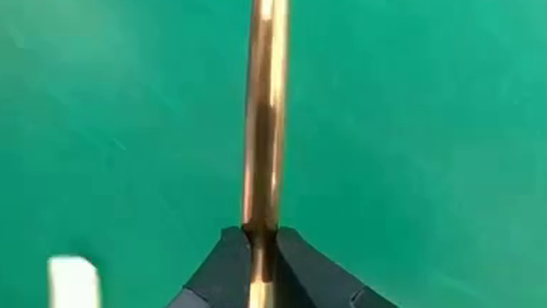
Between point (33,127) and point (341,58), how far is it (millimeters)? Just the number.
159

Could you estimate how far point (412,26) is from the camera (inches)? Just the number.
8.3

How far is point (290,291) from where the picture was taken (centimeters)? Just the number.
8.2

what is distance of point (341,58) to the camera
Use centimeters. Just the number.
21.5

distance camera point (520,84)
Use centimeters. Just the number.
20.5

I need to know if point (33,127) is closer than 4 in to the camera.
No

